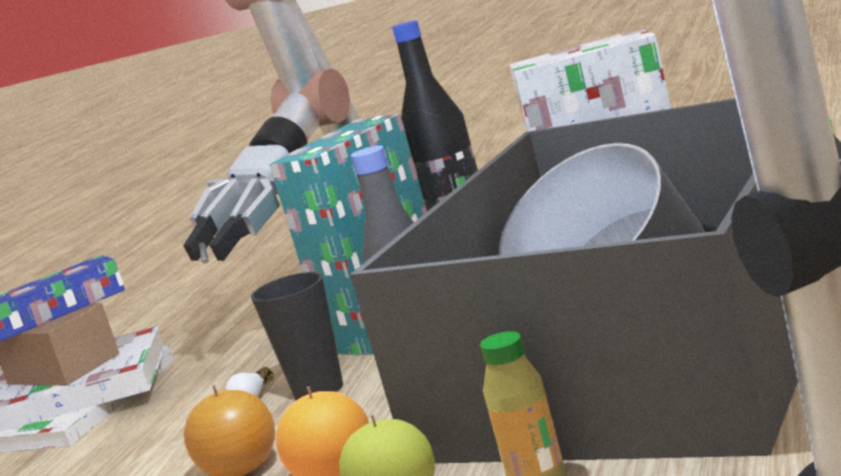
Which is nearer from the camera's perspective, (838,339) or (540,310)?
(838,339)

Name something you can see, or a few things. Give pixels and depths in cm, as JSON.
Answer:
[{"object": "cup", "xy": [300, 331], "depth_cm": 120.4}, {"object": "box", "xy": [60, 349], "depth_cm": 133.0}]

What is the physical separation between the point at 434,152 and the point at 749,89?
729 millimetres

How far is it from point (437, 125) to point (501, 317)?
0.490 metres

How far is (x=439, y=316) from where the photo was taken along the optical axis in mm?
976

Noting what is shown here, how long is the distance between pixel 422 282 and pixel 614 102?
1.858ft

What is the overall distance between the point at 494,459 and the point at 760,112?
1.343 feet

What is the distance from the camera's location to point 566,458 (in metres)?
0.973

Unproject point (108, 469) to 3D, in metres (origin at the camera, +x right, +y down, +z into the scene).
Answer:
(-0.297, 0.221, 1.203)

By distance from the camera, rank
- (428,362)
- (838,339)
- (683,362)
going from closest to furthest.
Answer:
(838,339), (683,362), (428,362)

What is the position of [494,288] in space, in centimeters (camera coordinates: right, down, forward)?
(5.5, 3.8, 94.6)

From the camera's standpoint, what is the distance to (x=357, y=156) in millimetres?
1127

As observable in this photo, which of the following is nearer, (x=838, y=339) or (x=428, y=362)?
(x=838, y=339)

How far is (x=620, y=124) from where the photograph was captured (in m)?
1.277

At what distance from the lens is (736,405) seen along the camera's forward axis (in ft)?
2.939

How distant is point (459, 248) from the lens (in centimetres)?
115.3

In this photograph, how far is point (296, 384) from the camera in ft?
4.031

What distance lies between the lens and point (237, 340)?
1.477 meters
